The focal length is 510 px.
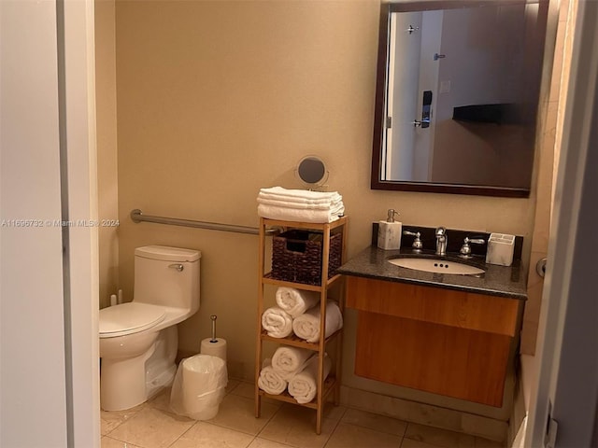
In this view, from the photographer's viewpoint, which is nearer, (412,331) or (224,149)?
(412,331)

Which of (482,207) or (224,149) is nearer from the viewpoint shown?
(482,207)

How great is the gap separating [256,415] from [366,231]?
41.9 inches

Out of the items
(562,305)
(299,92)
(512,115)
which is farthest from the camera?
(299,92)

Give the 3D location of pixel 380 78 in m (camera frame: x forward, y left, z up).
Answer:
(2.37, -0.38, 0.68)

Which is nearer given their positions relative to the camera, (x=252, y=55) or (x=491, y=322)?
(x=491, y=322)

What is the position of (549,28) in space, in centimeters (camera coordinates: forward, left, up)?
(208, -103, 80)

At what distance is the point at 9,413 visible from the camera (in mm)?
645

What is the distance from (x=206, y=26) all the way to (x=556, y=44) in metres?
1.71

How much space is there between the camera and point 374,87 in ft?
7.91

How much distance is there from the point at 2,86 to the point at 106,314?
225cm

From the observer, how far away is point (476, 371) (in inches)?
83.4

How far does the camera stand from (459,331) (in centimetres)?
214

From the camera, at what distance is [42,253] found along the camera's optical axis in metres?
0.67

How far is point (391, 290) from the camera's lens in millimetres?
2031

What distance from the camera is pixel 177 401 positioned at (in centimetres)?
257

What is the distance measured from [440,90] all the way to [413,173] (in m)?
0.39

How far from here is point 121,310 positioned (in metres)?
2.73

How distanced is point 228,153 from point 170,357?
1.23 metres

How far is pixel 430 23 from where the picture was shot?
2.27 metres

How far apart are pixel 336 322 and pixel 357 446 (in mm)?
558

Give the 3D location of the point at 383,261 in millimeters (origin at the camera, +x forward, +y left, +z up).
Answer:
(2178, -364, -163)

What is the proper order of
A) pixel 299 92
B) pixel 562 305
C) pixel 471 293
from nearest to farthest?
pixel 562 305, pixel 471 293, pixel 299 92
